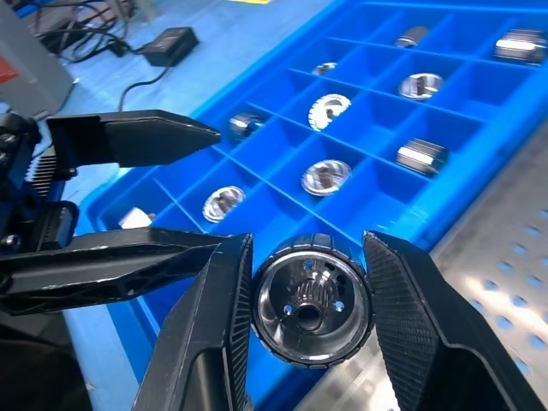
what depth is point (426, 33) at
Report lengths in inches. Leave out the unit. 11.1
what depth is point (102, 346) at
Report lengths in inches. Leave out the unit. 10.0
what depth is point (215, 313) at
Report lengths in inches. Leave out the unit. 2.5
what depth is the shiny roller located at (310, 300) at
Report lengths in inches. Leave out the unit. 3.6
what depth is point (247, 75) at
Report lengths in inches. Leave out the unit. 11.9
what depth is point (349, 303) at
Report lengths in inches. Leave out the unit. 3.7
